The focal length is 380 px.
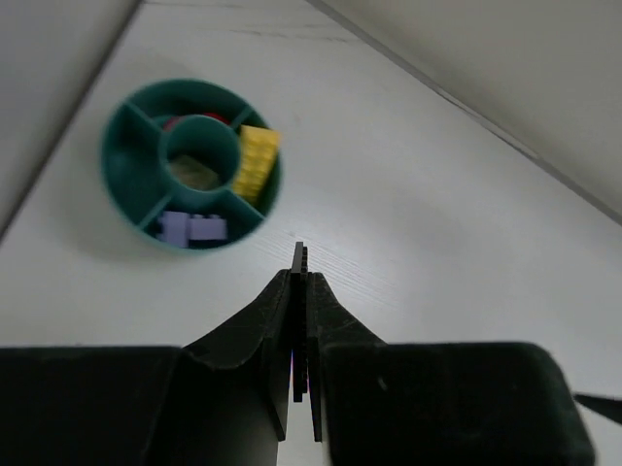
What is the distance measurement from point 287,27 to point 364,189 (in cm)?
22.8

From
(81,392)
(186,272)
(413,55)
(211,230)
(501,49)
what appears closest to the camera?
(81,392)

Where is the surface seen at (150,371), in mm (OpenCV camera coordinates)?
(-14, 12, 33)

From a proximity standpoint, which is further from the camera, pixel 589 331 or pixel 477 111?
pixel 589 331

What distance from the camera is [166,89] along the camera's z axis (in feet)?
1.075

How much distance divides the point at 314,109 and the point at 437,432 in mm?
484

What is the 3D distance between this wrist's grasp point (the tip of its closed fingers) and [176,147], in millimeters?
241

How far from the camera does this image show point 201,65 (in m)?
0.425

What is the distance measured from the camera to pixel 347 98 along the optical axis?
1.650 feet

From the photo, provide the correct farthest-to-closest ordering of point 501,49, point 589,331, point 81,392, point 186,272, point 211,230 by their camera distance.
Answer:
point 589,331, point 501,49, point 186,272, point 211,230, point 81,392

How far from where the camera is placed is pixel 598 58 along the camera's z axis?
472 millimetres

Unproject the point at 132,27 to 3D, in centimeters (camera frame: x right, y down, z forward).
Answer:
(-19.2, -22.3, 39.8)

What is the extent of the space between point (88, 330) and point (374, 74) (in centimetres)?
46.6

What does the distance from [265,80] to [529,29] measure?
332 millimetres

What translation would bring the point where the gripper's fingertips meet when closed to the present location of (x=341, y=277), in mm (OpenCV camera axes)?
(40, 31, 317)

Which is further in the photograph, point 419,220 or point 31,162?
point 419,220

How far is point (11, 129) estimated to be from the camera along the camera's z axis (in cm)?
34.2

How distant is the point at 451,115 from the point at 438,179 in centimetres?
11.1

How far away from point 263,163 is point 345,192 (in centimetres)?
16.5

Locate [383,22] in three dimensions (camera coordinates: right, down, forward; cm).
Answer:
(9.7, -30.1, 52.6)

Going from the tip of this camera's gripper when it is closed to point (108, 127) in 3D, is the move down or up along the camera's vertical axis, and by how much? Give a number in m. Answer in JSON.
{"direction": "up", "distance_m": 0.102}

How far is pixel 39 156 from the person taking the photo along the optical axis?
1.150 feet

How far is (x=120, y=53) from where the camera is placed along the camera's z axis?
38.9 cm

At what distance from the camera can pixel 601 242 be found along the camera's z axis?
27.89 inches

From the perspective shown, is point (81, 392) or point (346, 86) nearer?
point (81, 392)

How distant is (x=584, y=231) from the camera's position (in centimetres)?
69.1

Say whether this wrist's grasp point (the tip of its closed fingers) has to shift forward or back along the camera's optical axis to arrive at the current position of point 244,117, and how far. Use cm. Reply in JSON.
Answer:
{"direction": "forward", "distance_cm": 19.4}
